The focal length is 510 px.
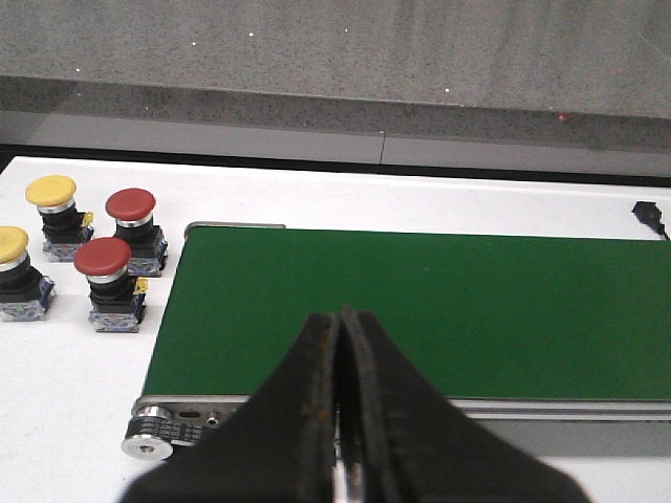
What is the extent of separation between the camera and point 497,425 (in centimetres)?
35.2

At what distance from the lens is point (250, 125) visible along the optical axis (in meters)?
0.56

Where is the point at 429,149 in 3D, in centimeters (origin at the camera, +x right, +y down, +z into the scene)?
(10.7, -9.1, 59.0)

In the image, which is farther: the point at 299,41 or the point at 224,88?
the point at 299,41

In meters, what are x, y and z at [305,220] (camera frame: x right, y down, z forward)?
(-0.032, -0.008, 0.534)

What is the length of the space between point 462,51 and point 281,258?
1.354 ft

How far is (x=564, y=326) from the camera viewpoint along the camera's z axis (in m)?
0.36

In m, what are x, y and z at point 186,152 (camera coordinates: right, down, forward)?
(-0.173, -0.087, 0.592)

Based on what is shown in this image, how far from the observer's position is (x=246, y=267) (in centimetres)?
38.2

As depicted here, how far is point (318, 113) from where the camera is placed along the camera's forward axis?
55.2cm

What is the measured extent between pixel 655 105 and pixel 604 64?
0.356ft

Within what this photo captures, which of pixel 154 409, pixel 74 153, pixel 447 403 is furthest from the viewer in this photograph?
pixel 74 153

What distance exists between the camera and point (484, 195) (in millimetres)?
586

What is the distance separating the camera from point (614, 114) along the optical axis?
54.9cm

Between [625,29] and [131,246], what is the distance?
29.49 inches

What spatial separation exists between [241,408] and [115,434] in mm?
327

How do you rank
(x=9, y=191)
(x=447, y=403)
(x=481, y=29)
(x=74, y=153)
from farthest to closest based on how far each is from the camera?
(x=481, y=29) > (x=74, y=153) > (x=9, y=191) > (x=447, y=403)

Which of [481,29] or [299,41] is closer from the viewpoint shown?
[299,41]

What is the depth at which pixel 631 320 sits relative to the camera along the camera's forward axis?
1.212 feet

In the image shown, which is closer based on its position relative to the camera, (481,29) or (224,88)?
(224,88)

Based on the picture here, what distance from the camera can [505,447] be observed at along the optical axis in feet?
0.22

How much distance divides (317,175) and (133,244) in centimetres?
23.0
